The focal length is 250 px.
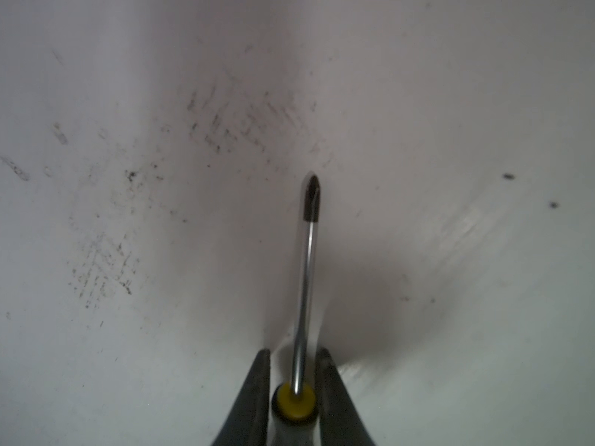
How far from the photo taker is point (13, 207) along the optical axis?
4.39 inches

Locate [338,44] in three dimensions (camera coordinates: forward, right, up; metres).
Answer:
(0.067, 0.011, 0.045)

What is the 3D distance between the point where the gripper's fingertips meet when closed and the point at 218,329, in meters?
0.032

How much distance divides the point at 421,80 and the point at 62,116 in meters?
0.125

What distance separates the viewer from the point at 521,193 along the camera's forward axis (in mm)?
67

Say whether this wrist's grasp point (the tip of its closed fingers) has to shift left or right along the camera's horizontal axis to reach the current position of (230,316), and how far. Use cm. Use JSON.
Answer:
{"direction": "left", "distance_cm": 2.4}

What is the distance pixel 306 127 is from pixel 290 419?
9.0 cm

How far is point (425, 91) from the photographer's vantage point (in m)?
0.065

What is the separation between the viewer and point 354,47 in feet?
0.218

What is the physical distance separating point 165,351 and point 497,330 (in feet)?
0.420

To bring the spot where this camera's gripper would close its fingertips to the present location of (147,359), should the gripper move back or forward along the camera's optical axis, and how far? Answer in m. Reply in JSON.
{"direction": "forward", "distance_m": 0.023}

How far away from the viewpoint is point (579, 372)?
0.246ft

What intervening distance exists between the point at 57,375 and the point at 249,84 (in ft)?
0.590

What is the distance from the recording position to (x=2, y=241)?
0.119 metres

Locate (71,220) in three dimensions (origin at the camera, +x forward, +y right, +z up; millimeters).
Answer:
(106, -97, 1)

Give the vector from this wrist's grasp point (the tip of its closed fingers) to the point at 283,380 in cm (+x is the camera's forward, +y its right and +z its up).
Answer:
(0.8, -0.3, -1.1)

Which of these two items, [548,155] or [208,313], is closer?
[548,155]

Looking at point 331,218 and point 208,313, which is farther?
point 208,313

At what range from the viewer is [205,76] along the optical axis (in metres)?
0.078

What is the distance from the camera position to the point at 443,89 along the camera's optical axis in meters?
0.064

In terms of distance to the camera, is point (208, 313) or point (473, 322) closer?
point (473, 322)

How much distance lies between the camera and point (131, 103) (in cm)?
8.5

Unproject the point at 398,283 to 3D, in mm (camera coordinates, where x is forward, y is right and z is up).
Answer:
(81, 32, -18)

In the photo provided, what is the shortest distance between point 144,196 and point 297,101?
0.217 feet
